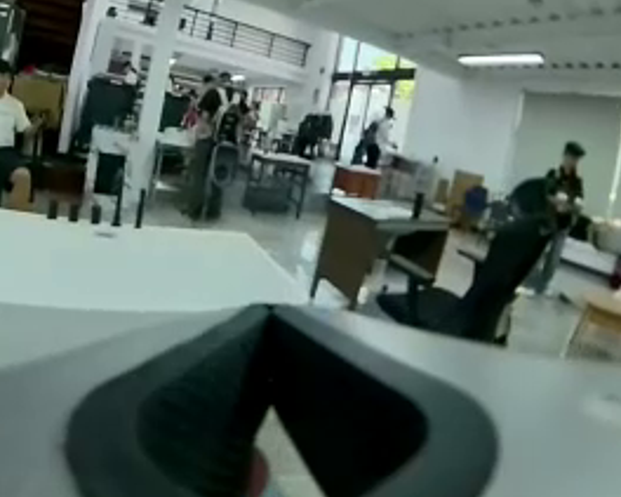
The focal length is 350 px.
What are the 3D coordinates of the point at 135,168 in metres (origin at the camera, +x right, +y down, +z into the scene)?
(-1.853, -0.777, 3.404)

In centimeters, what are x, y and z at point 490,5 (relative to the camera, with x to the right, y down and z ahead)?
(200.6, -236.6, 298.8)

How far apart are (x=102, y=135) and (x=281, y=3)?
2.651 metres

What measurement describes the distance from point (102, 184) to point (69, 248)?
2.111 meters

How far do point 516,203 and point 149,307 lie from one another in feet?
4.565

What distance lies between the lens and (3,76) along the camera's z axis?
1.746 metres

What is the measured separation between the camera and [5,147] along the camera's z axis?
6.401 ft

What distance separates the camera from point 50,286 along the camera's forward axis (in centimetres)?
95.9

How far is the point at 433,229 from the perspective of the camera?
2.454 m

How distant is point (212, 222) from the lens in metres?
3.618

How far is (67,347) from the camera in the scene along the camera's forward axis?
936 mm

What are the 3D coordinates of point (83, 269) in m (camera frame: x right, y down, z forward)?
(-0.773, 0.113, 1.111)

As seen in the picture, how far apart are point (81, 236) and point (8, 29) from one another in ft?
10.351

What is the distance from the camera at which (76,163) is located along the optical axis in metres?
3.174

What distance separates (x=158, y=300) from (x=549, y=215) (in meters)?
1.516

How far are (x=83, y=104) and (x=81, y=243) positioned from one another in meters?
3.011

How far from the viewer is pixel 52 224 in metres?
1.306

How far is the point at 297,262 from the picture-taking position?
3.255 m
